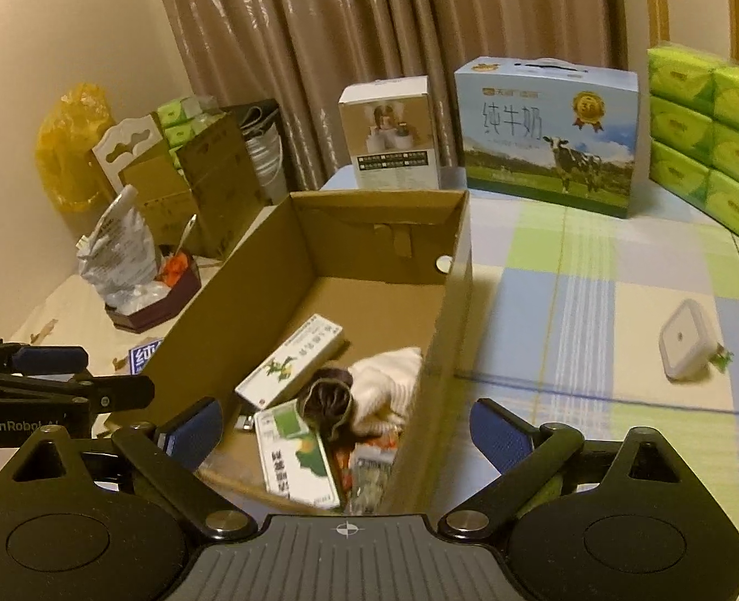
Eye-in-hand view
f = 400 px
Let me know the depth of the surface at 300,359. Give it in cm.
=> 40.2 cm
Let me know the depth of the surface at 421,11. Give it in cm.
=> 114.9 cm
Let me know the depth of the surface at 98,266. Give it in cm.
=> 98.1 cm
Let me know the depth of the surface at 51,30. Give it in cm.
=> 99.2 cm
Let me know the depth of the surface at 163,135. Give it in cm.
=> 134.8 cm
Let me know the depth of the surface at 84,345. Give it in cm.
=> 100.9 cm
